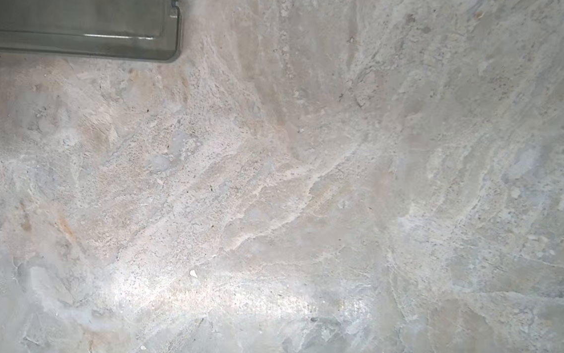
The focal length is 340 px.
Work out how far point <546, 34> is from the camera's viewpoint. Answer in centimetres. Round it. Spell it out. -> twenty-six centimetres
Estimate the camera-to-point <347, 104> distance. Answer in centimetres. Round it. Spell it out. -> twenty-seven centimetres
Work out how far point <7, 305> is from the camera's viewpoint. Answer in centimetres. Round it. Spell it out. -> twenty-nine centimetres
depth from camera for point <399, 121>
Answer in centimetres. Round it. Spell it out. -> twenty-seven centimetres
